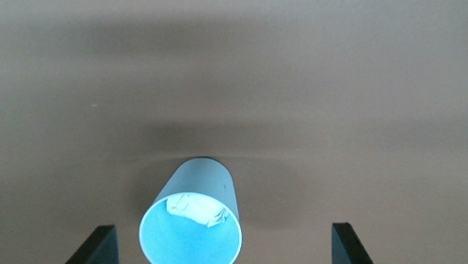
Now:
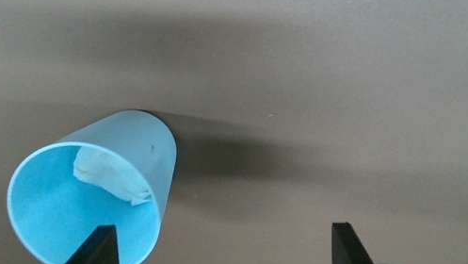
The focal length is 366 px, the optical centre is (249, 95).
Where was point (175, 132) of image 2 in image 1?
[229, 168]
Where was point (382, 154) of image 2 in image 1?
[381, 166]
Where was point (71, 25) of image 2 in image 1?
[148, 104]
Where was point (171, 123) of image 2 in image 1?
[226, 163]
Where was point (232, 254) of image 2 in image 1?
[280, 252]
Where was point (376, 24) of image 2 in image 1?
[365, 78]
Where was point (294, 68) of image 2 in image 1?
[311, 114]
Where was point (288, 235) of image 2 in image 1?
[320, 232]
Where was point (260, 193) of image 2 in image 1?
[296, 205]
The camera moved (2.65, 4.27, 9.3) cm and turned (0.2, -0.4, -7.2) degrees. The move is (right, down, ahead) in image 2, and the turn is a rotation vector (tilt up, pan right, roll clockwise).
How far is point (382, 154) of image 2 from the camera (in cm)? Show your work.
In image 1: (381, 166)
Lens distortion: small
Without the rotation = (381, 166) rotated by (-0.2, 0.4, 7.2) degrees = (374, 184)
Shift in y = 184 - 154 = 30 px
Pixels from centre = 184 - 95 = 89 px
Depth = (focal length × move down - pixels from centre × move ahead) / shift = (366 × 4.27 - 89 × 9.3) / 30 = (1562.82 - 827.7) / 30 = 735.12 / 30 = 24.5 cm
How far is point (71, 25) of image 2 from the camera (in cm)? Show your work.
In image 1: (148, 104)
Lens distortion: small
Without the rotation = (148, 104) rotated by (-0.2, 0.4, 7.2) degrees = (150, 93)
Shift in x = 150 - 71 = 79 px
Pixels from centre = 150 - 249 = -99 px
Depth = (focal length × move right - pixels from centre × move ahead) / shift = (366 × 2.65 - (-99) × 9.3) / 79 = (969.9 - (-920.7)) / 79 = 1890.6 / 79 = 23.9 cm
